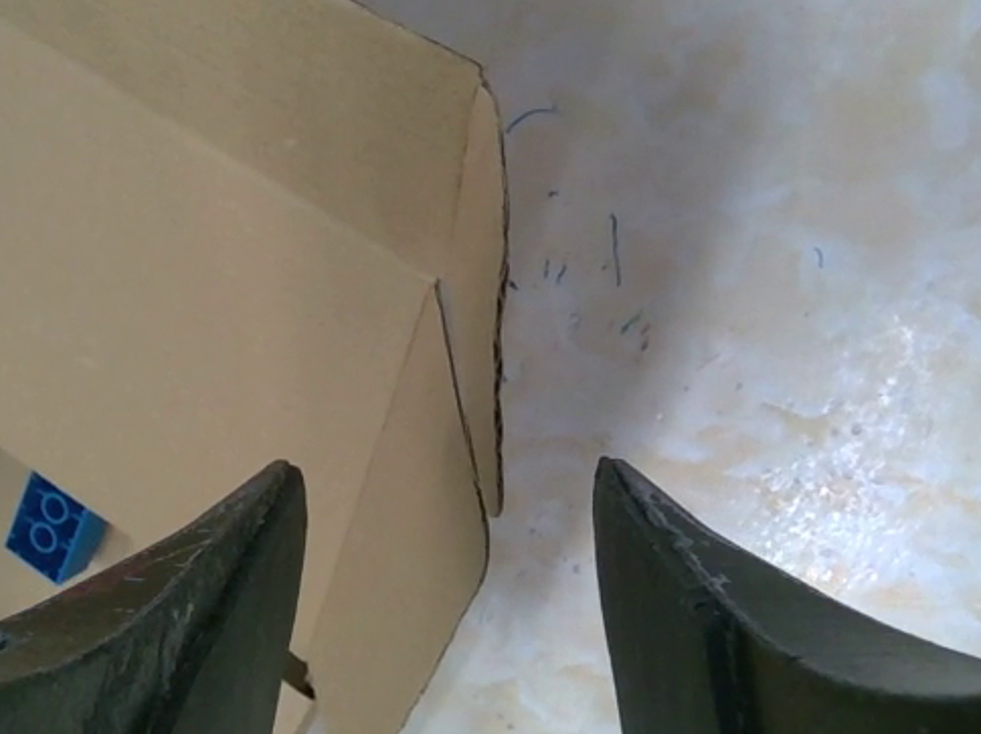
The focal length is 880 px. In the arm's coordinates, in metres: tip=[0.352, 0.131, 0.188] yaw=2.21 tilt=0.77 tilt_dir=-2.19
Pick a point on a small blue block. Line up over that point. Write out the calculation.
Small blue block: at (51, 538)
Where the gripper would land: (591, 352)
Gap right in the image ≈ -0.228 m
Gap up in the image ≈ -0.090 m
Image right, in the arm's axes = (cos(yaw), sin(yaw)) = (cos(2.21), sin(2.21)) = (-0.597, 0.803)
Image up, in the arm's axes = (-sin(yaw), cos(yaw)) = (-0.803, -0.597)
Move = gap right × image right + gap up × image up = -0.228 × (-0.597, 0.803) + (-0.090) × (-0.803, -0.597) = (0.208, -0.129) m
New position = tip + move = (0.352, 0.131) + (0.208, -0.129) = (0.560, 0.002) m
Length of the move = √(0.208² + (-0.129)²) = 0.245 m
Lined up before moving (within 0.02 m)? 0.245 ≥ 0.02, so no
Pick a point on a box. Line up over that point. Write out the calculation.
Box: at (110, 178)
Where the gripper would land: (591, 352)
Gap right in the image ≈ -0.097 m
Gap up in the image ≈ 0.054 m
Image right, in the arm's axes = (cos(yaw), sin(yaw)) = (cos(2.21), sin(2.21)) = (-0.597, 0.803)
Image up, in the arm's axes = (-sin(yaw), cos(yaw)) = (-0.803, -0.597)
Move = gap right × image right + gap up × image up = -0.097 × (-0.597, 0.803) + 0.054 × (-0.803, -0.597) = (0.015, -0.110) m
New position = tip + move = (0.352, 0.131) + (0.015, -0.110) = (0.367, 0.021) m
Length of the move = √(0.015² + (-0.110)²) = 0.111 m
Lined up before moving (within 0.02 m)? 0.111 ≥ 0.02, so no
